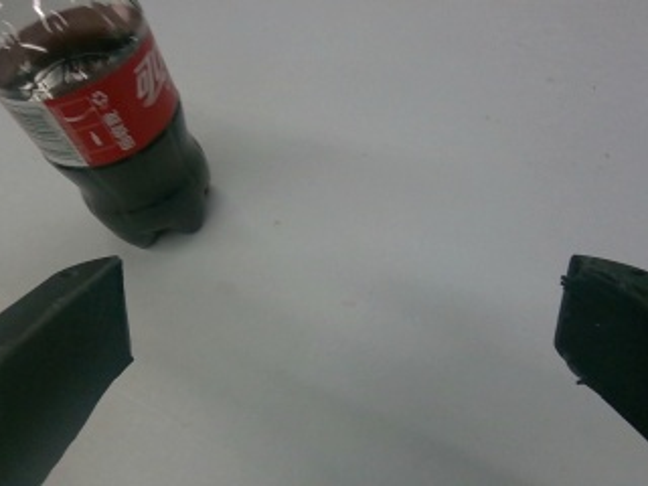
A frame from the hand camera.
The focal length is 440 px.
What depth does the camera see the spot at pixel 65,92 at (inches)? roughly 6.0 in
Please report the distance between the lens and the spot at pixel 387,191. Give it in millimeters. roughly 238 mm
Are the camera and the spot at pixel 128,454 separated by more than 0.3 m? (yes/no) no
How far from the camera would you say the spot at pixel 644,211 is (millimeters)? roughly 216 mm
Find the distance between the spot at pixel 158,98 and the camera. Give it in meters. roughly 0.177 m
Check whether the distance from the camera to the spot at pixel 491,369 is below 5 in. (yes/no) no
